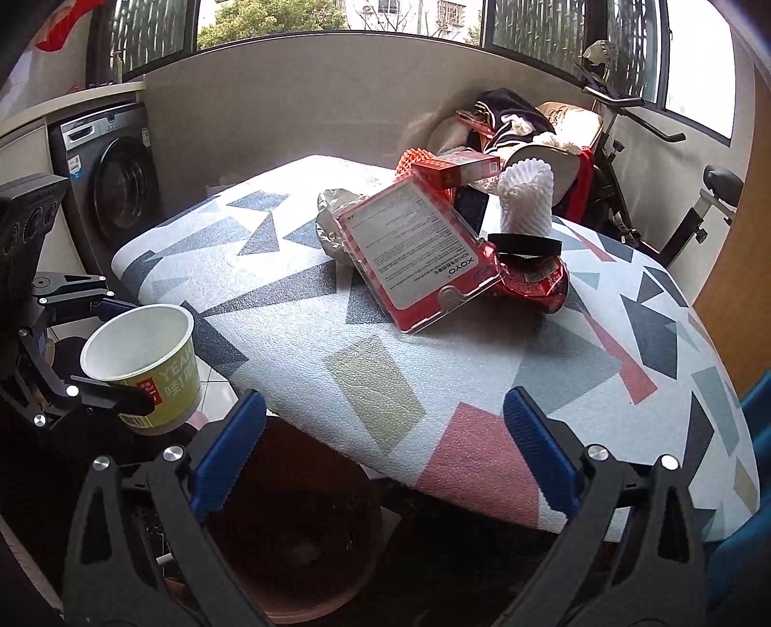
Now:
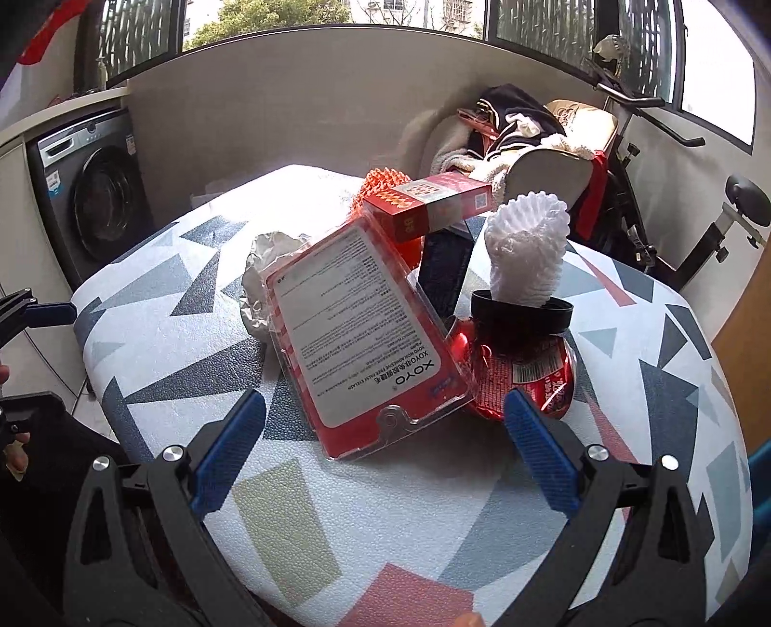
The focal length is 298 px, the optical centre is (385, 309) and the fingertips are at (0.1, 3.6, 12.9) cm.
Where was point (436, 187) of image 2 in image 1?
[462, 157]
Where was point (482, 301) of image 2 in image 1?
[495, 236]
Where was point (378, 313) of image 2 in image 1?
[431, 232]
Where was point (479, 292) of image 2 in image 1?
[492, 234]
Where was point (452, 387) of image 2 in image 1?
[488, 273]
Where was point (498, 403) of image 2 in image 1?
[518, 289]
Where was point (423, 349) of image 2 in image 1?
[465, 251]
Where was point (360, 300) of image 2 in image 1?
[417, 225]
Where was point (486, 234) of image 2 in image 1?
[499, 185]
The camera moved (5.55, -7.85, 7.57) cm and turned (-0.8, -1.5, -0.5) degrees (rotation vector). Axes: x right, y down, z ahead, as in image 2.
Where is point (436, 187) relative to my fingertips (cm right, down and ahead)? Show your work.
In image 1: (462, 157)
Lens distortion: too large to triangulate
Depth: about 21.1 cm
Right of the camera: about 3.9 cm
Down from the camera: about -9.3 cm
From the fingertips = (right, down, depth) - fingertips = (3.9, -9.3, 21.1) - (0.1, 3.6, 12.9) = (3.8, -12.9, 8.2) cm
Would closing now pinch that exact spot? no
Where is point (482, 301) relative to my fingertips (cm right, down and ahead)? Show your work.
In image 1: (495, 236)
Lens distortion: too large to triangulate
Depth: about 22.5 cm
Right of the camera: about 7.6 cm
Down from the camera: about -0.6 cm
From the fingertips = (right, down, depth) - fingertips = (7.6, -0.6, 22.5) - (0.1, 3.6, 12.9) = (7.5, -4.2, 9.6) cm
Would closing now pinch that exact spot? no
